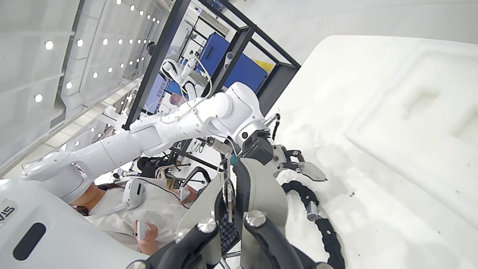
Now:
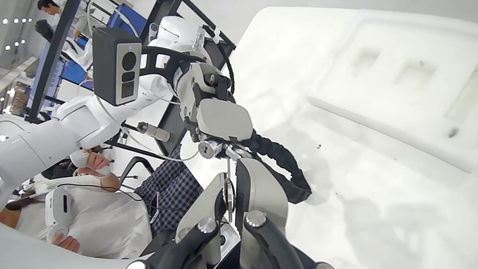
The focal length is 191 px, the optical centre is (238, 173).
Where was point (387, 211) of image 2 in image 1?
out of view
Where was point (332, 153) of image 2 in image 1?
[364, 205]
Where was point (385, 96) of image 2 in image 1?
[437, 150]
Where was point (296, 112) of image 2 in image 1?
[335, 151]
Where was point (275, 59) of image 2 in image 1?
[327, 90]
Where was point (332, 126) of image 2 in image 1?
[371, 173]
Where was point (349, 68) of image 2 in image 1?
[399, 110]
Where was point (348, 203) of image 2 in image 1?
out of view
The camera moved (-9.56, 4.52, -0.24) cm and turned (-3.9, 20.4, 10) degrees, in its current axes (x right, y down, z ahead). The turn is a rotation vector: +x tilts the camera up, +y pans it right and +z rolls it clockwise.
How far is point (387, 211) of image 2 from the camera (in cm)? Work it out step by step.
Same point in image 1: out of view, so can't triangulate
Depth by eye ≈ 31.1 cm
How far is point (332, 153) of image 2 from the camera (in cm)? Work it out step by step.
Same point in image 1: (364, 205)
Lens distortion: small
Corrected for the turn = (364, 205) rotated by (3.9, -20.4, -10) degrees = (284, 174)
Disparity in x = 284 - 332 = -48 px
Pixels from centre = 284 - 238 = 46 px
Depth = (focal length · move right - pixels from centre · move ahead) / disparity = (191 · (-9.56) - 46 · (-0.24)) / (-48) = (-1825.96 - (-11.04)) / (-48) = -1814.92 / (-48) = 37.8 cm
